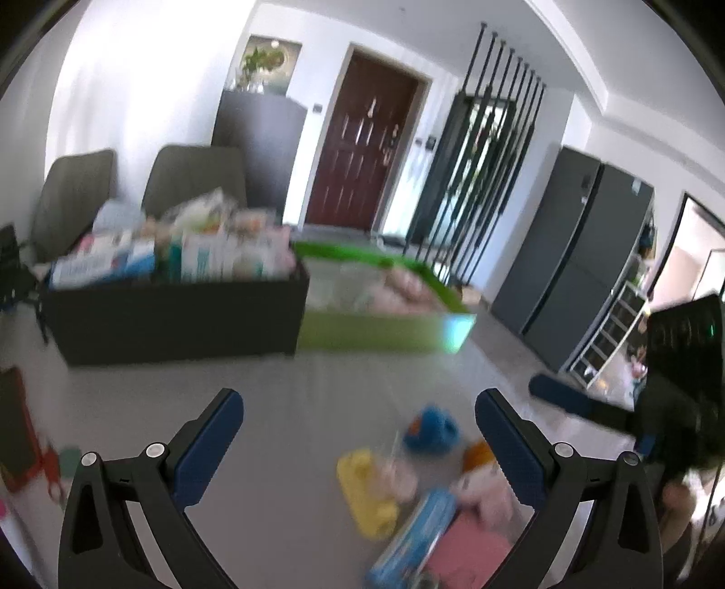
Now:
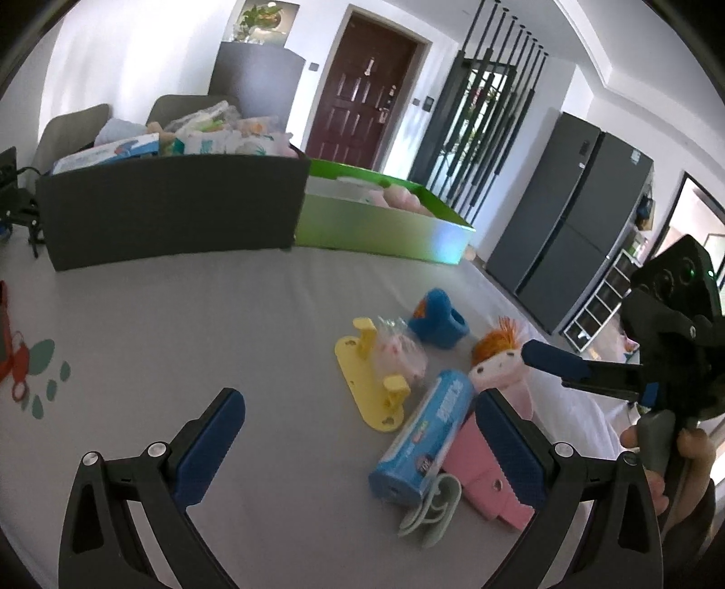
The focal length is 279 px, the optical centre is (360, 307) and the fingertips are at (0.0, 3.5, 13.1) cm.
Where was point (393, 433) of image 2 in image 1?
[384, 544]
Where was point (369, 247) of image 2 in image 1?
[372, 345]
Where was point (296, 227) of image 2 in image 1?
[299, 338]
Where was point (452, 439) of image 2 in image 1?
[435, 545]
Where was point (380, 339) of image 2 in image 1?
[376, 468]
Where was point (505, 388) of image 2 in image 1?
[486, 501]
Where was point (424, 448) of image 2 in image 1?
[408, 562]
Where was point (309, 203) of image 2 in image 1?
[309, 319]
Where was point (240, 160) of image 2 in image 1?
[238, 284]
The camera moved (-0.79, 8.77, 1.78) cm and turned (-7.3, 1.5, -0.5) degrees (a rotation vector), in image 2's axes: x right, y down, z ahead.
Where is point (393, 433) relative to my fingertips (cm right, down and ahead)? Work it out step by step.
Same point in image 1: (384, 544)
Lens distortion: too large to triangulate
Depth ≈ 18.7 cm
Right of the camera ≈ 2.4 cm
Down from the camera ≈ 9.2 cm
From the fingertips = (right, down, depth) − fingertips = (2.4, 9.2, 18.7) − (0.0, 3.5, 13.1) = (2.4, 5.7, 5.6) cm
Would closing now pinch that exact spot? no
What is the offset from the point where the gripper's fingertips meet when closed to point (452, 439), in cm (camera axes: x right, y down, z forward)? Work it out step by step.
Same point in image 1: (435, 545)
Lens distortion: too large to triangulate
Depth ≈ 16.3 cm
Right of the camera ≈ 6.1 cm
Down from the camera ≈ 8.8 cm
From the fingertips = (right, down, depth) − fingertips = (6.1, 8.8, 16.3) − (0.0, 3.5, 13.1) = (6.1, 5.3, 3.2) cm
Would closing now pinch that exact spot? no
